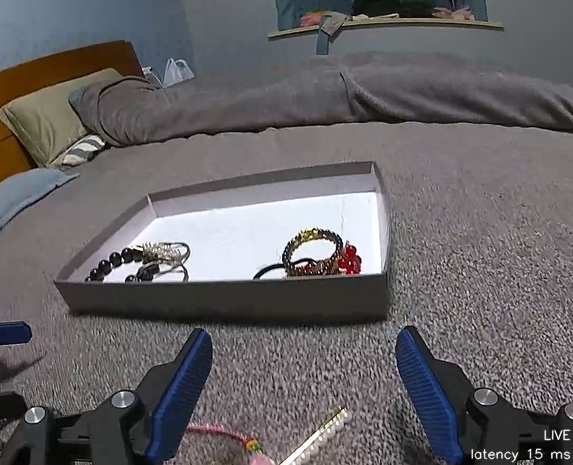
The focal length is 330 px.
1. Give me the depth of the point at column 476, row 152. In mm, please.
411 millimeters
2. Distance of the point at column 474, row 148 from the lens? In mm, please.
425 millimeters
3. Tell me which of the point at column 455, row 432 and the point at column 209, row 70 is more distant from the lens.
the point at column 209, row 70
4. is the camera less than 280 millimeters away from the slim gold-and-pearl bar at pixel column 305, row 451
yes
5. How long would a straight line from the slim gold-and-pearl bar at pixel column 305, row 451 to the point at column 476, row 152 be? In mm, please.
452 millimeters
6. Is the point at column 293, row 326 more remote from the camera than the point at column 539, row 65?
no
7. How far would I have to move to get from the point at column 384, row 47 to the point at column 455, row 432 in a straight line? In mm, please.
2307 millimeters
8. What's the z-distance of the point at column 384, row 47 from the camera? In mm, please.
1871 millimeters
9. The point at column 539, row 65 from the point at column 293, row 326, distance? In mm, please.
2410 millimeters
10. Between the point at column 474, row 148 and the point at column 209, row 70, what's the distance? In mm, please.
2380 millimeters
